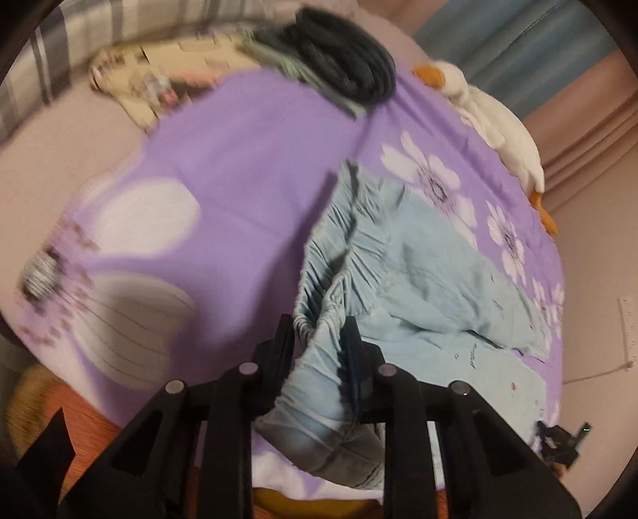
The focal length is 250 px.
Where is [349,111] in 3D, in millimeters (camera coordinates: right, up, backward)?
(44, 221, -312)

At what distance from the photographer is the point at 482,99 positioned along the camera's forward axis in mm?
568

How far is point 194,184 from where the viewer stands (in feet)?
0.532

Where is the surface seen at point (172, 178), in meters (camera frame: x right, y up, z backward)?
(-0.111, 0.062, -0.153)

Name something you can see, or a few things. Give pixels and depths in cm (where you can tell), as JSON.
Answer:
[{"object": "light-blue pants", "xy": [419, 272]}, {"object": "white plush goose", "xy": [495, 124], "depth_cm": 55.9}, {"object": "purple flowered bedsheet", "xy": [247, 160], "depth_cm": 19.4}]

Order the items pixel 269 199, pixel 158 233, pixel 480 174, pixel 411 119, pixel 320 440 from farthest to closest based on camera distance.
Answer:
pixel 480 174 → pixel 411 119 → pixel 269 199 → pixel 158 233 → pixel 320 440

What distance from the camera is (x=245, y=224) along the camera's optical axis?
17.3 cm

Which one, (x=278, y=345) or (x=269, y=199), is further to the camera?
(x=269, y=199)

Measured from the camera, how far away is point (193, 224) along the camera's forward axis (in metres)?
0.152

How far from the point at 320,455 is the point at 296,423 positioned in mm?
19

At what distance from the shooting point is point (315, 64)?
266 mm

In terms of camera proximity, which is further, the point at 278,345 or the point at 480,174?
the point at 480,174

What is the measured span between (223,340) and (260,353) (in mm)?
60

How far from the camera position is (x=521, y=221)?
0.557 metres

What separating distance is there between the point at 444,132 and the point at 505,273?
345 mm

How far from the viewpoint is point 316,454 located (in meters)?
0.073

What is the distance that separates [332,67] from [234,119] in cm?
18.1

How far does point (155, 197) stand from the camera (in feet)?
0.467
